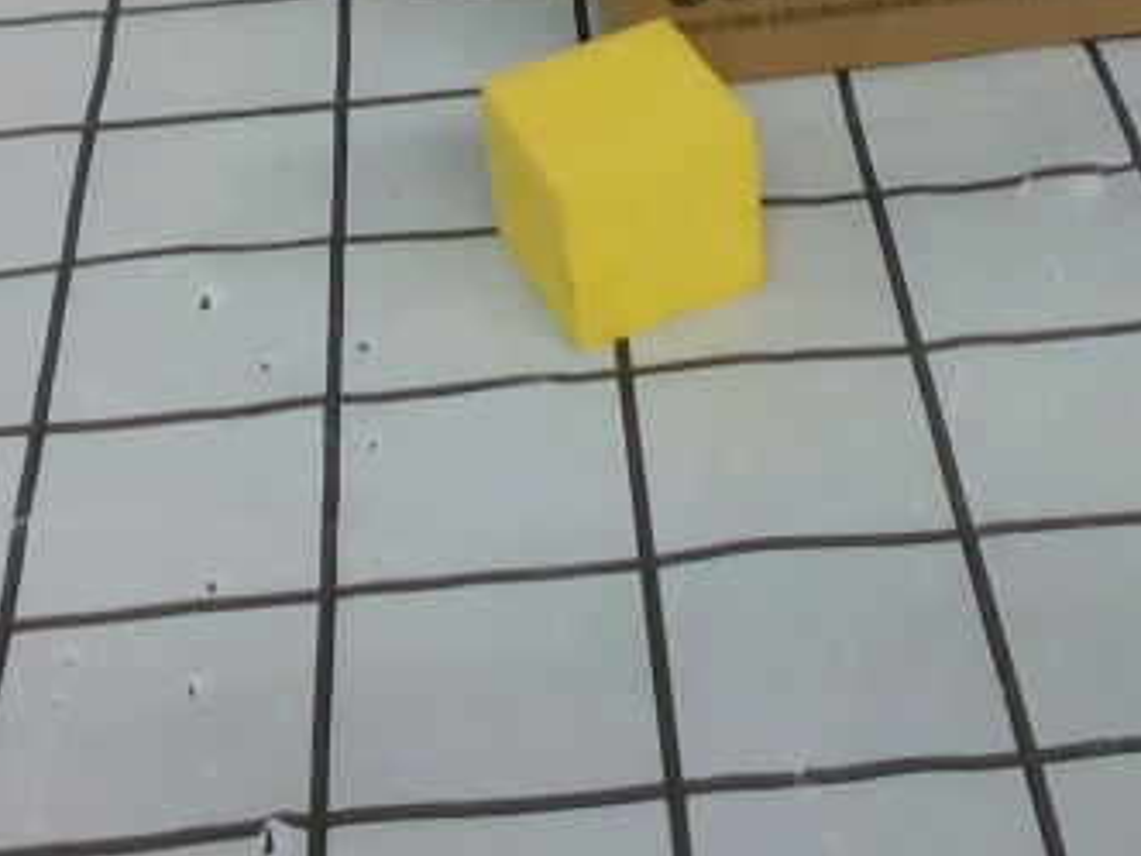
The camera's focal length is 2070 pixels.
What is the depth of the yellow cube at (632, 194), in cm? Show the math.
Real size ≈ 4.9 cm
Opposite edges: (581, 46), (675, 316)
Apparent size = √((675 - 581)² + (316 - 46)²) = 286 px
Distance = focal length × real size / apparent size = 2070 × 4.9 / 286 = 35.5 cm
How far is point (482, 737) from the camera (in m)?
0.297
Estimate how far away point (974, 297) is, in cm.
35.9
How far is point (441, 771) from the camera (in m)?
0.293
